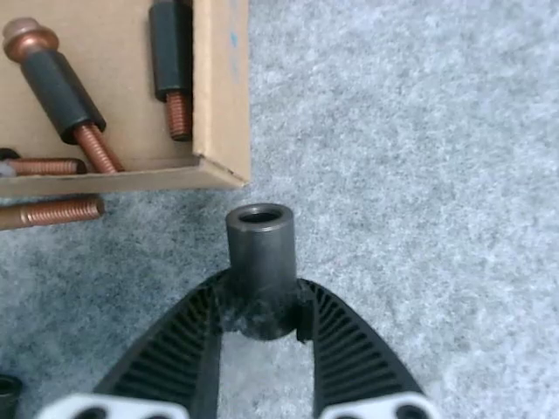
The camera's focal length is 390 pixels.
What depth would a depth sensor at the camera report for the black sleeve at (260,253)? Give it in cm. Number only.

10.1

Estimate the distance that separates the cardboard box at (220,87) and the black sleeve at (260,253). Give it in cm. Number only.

5.4

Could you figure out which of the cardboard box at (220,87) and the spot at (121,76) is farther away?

spot at (121,76)

